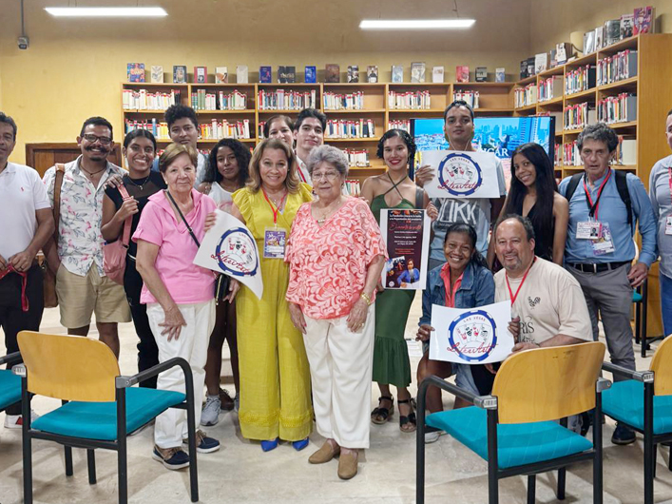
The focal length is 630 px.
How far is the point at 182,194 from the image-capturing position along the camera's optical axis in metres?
2.95

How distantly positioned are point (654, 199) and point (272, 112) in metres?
6.63

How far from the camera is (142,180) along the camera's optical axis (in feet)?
11.3

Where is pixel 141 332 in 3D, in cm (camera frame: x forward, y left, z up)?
(342, 106, -44)

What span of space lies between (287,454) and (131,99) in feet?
24.1

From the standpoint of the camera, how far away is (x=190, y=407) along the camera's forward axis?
2630 mm

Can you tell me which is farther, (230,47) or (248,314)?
(230,47)

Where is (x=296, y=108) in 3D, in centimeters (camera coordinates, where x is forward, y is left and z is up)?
(931, 59, 212)

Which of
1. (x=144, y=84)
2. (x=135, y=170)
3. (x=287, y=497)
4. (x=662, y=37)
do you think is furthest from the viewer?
(x=144, y=84)

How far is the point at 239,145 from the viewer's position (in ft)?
12.0

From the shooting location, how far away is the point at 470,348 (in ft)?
9.01

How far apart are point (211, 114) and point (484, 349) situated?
7.56 m

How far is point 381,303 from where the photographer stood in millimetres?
3389

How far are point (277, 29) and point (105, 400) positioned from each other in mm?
8333

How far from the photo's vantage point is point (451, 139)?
3.63 m

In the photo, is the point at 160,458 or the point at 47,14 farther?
the point at 47,14

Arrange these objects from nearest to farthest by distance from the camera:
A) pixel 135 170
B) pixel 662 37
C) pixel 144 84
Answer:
pixel 135 170, pixel 662 37, pixel 144 84

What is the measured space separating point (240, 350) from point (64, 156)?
299 inches

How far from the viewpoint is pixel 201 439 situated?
325 cm

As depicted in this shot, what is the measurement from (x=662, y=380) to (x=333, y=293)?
1.36m

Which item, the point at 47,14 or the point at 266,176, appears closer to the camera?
the point at 266,176

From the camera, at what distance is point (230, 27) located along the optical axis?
31.3ft

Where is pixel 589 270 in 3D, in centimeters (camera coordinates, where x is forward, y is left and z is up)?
(334, -135, -10)
